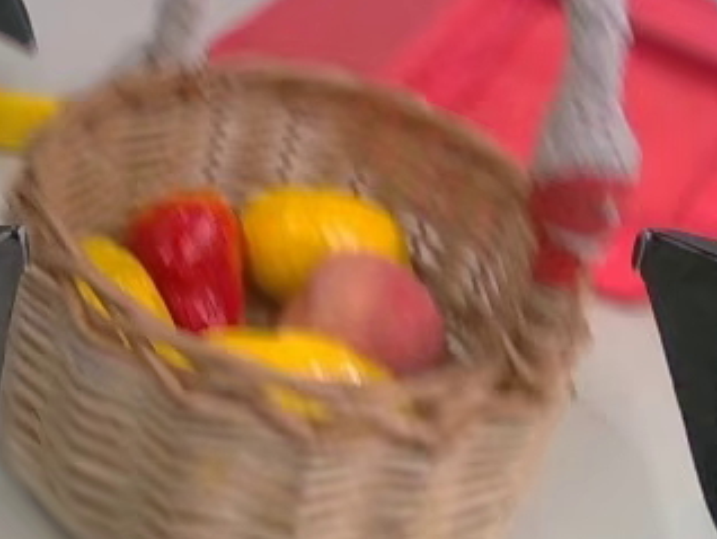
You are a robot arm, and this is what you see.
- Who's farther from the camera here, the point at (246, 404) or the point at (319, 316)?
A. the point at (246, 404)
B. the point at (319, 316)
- B
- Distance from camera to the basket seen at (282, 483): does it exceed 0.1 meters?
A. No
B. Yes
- B
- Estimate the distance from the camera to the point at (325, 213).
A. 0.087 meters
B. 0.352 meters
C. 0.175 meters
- B
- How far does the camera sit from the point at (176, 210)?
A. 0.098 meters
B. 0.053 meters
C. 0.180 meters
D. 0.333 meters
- D
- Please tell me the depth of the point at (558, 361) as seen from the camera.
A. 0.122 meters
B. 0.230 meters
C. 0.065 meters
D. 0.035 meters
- B
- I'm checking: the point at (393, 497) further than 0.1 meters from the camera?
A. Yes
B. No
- A
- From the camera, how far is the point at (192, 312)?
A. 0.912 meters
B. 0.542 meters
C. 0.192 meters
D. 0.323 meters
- D
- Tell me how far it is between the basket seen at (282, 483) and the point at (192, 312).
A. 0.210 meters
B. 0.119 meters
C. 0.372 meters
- B
